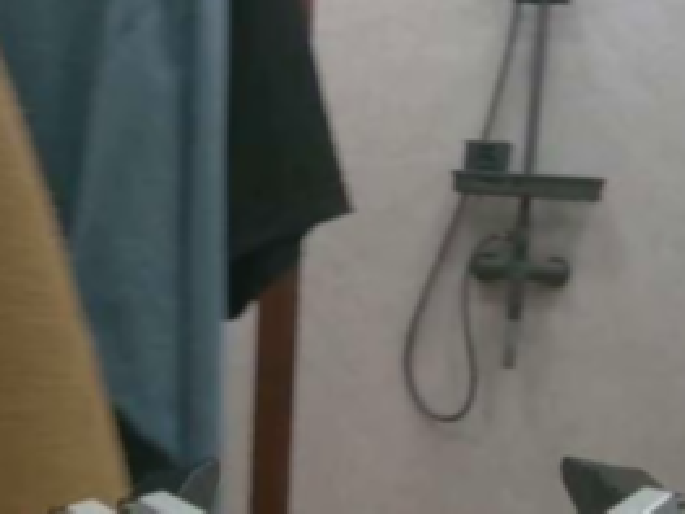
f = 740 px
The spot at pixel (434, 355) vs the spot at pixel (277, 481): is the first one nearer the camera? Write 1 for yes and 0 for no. 0
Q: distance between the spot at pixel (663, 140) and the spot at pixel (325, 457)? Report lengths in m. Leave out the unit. 0.97
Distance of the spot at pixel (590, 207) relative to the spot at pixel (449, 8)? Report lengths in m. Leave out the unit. 0.50
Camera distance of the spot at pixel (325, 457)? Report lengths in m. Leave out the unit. 1.64
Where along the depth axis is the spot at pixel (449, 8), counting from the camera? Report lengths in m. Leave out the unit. 1.54
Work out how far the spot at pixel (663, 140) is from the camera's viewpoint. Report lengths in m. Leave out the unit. 1.44
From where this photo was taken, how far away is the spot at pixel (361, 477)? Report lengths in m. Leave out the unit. 1.62
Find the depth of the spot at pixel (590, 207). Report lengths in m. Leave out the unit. 1.48
